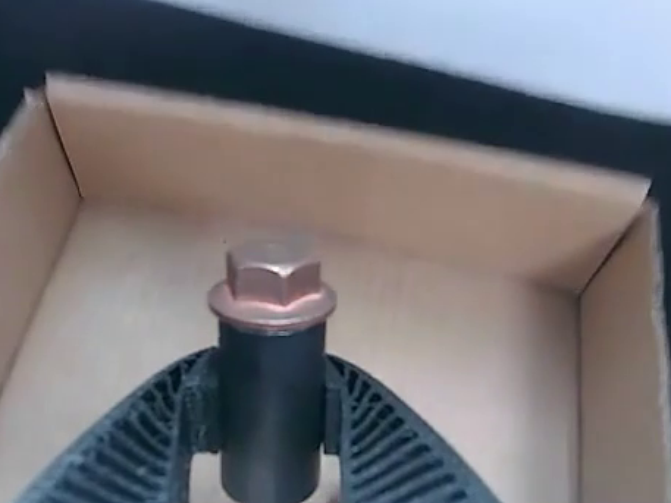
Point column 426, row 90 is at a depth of 9.5 inches.
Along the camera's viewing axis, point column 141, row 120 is 7.0 inches out.
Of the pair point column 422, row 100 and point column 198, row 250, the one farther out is point column 422, row 100.
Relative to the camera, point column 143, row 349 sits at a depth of 7.2 inches.
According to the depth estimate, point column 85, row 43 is 9.6 inches from the camera.
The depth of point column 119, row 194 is 8.1 inches.
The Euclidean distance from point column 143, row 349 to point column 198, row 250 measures 1.4 inches.
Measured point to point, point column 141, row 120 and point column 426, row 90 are 4.3 inches apart.
